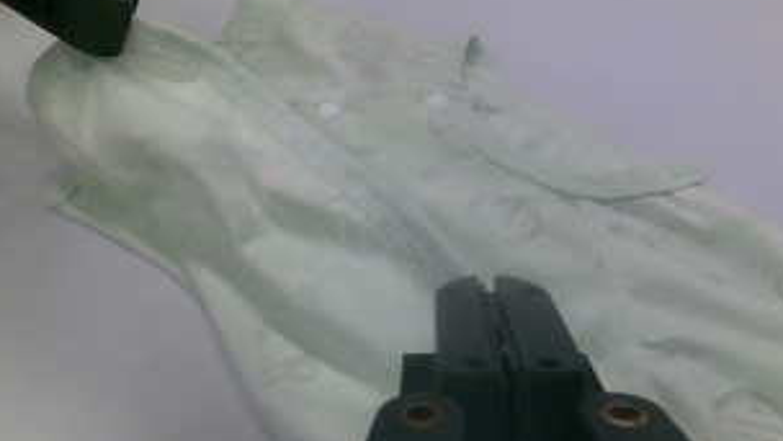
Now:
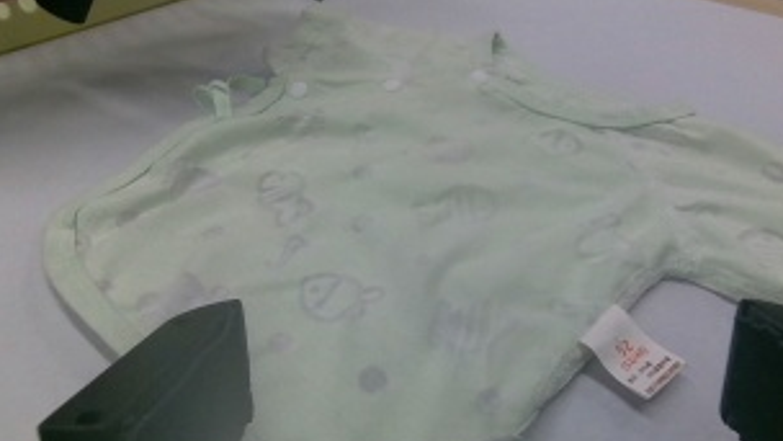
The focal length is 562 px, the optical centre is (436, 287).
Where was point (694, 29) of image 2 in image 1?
[737, 37]
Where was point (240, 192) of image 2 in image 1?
[106, 264]
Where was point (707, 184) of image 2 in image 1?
[693, 305]
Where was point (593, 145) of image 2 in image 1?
[557, 226]
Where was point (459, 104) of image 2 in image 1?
[404, 144]
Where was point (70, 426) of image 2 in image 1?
on the gripper
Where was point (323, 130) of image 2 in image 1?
[228, 173]
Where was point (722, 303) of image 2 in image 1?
out of view
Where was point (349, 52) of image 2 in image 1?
[292, 52]
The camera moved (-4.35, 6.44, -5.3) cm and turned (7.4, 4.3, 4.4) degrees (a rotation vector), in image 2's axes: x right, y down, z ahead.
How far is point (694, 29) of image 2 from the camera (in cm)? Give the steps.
In image 1: (737, 37)
Lens distortion: small
Without the rotation = (737, 37) rotated by (-7.4, -4.3, -4.4) degrees = (656, 108)
Disparity in y = 108 - 29 = 79 px
Pixels from centre = 108 - 287 = -179 px
Depth = (focal length × move down - pixels from centre × move ahead) / disparity = (562 × 6.44 - (-179) × (-5.3)) / 79 = (3619.28 - 948.7) / 79 = 2670.58 / 79 = 33.8 cm
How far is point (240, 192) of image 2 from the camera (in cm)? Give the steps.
In image 1: (106, 264)
Lens distortion: small
Without the rotation = (106, 264) rotated by (-7.4, -4.3, -4.4) degrees = (46, 366)
Disparity in x = 46 - 240 = -194 px
Pixels from centre = 46 - 436 = -390 px
Depth = (focal length × move right - pixels from centre × move ahead) / disparity = (562 × (-4.35) - (-390) × (-5.3)) / (-194) = (-2444.7 - 2067) / (-194) = -4511.7 / (-194) = 23.3 cm
